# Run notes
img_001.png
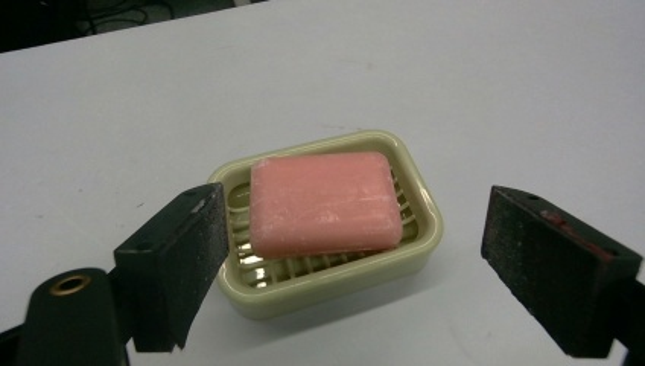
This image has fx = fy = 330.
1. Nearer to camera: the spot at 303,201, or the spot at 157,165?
The spot at 303,201 is in front.
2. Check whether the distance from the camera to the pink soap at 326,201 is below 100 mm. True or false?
False.
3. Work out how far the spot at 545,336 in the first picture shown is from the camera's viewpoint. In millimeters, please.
Roughly 180 mm.
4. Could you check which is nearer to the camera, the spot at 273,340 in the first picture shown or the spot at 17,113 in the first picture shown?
Going with the spot at 273,340 in the first picture shown.
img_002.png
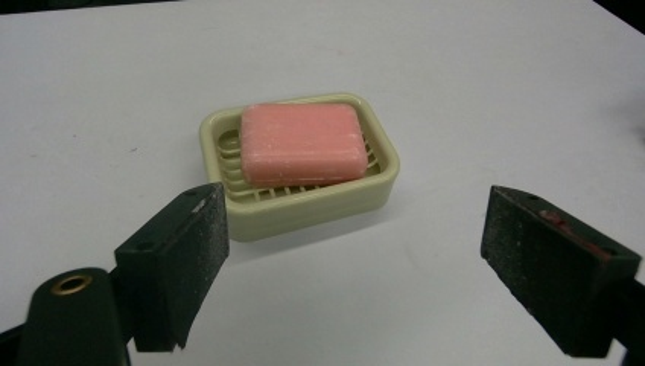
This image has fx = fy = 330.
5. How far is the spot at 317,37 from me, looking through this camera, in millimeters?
Its depth is about 338 mm.
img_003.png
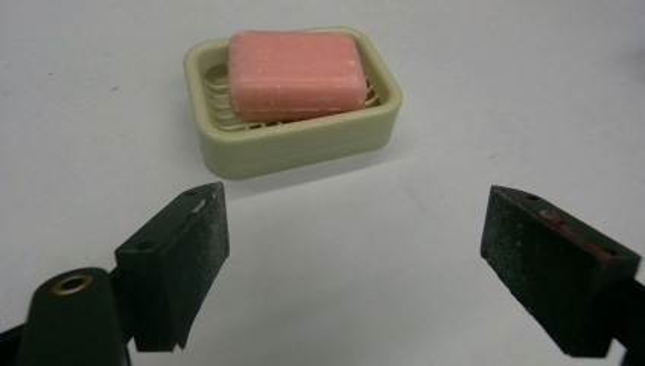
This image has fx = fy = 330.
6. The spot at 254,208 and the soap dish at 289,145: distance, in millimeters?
Straight line: 40 mm.
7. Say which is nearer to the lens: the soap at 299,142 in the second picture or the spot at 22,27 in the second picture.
The soap at 299,142 in the second picture sits closer.
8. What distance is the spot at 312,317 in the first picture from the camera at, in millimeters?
183 mm from the camera.
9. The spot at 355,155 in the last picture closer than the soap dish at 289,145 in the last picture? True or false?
False.
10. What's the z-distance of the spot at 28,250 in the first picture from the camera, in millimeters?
I'd estimate 198 mm.
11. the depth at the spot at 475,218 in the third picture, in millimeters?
199 mm or so.
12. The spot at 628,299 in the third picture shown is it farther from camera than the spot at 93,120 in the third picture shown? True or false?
False.
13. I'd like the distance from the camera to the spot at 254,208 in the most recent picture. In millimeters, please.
I'd estimate 185 mm.
